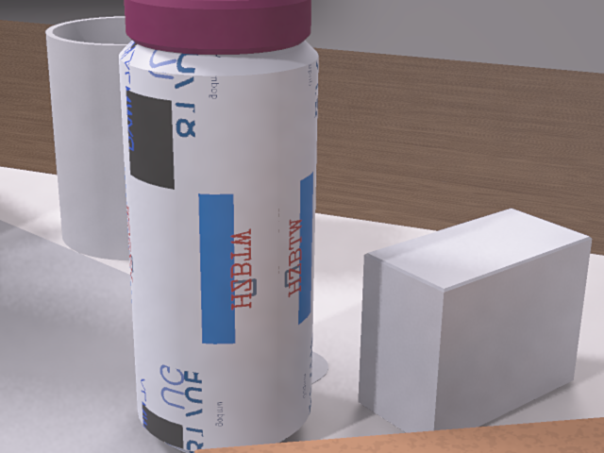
depth of the box at x=471, y=321 ... 32.7 cm.
the jar at x=221, y=216 or the spot at pixel x=325, y=55 farther away ... The spot at pixel x=325, y=55.
the spot at pixel x=344, y=283 or the spot at pixel x=167, y=67 in front ... The spot at pixel x=167, y=67.
